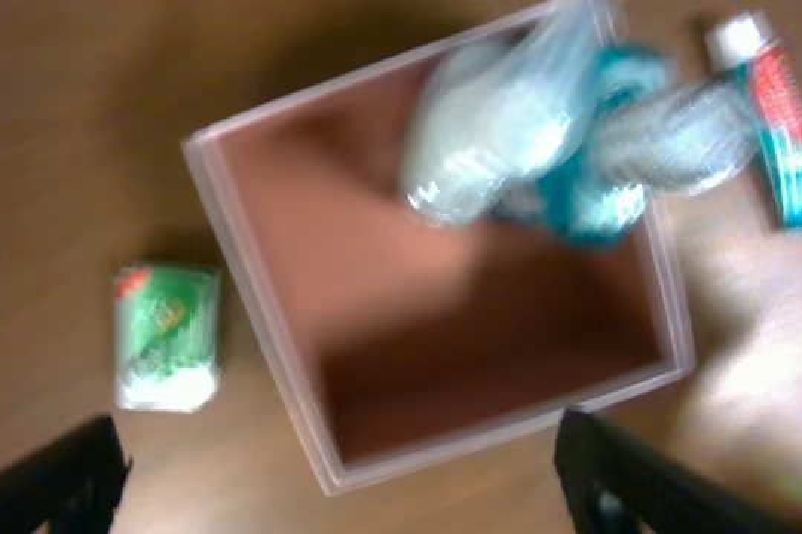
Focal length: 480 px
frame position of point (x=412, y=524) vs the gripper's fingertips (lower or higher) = lower
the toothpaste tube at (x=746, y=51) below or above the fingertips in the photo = above
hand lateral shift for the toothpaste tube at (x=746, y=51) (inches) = 9 right
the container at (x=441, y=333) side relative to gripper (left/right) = right
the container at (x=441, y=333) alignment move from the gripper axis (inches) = 3 right, 4 down
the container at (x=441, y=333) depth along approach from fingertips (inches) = 8
